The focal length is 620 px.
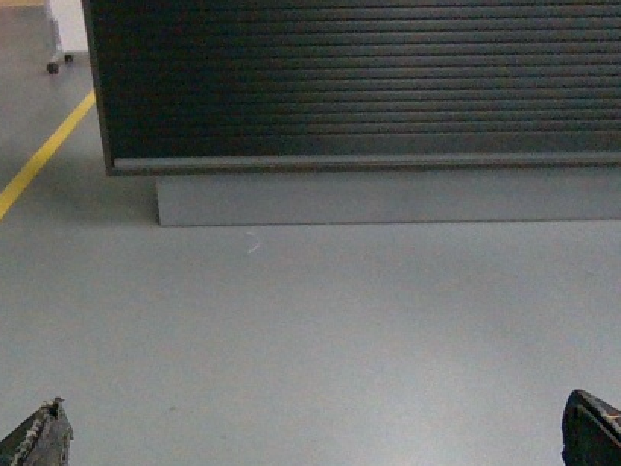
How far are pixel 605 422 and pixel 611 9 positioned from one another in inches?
53.89

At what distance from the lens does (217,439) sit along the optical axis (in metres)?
0.853

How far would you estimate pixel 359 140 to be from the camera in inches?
52.73

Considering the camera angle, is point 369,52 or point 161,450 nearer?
point 161,450

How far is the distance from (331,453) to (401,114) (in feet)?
2.467

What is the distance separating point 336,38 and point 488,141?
399 mm

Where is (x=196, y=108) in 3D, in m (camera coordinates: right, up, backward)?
(-0.238, 0.260, -1.281)

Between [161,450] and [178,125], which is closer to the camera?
[161,450]

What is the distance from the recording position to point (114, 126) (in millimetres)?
1286

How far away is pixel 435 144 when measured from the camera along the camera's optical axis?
4.451 ft

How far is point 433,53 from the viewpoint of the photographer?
50.13 inches

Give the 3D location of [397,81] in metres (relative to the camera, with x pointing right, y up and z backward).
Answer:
(0.174, 0.309, -1.292)

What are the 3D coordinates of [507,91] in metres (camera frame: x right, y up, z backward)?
(0.404, 0.290, -1.319)

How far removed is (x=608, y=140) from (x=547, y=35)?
279mm

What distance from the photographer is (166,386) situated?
0.947m

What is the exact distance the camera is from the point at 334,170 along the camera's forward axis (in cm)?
136.9

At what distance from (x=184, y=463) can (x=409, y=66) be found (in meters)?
0.887

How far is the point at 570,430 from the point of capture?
101mm

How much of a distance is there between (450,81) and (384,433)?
75.3 centimetres

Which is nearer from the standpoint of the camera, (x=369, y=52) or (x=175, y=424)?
(x=175, y=424)

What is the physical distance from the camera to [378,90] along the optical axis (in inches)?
51.06
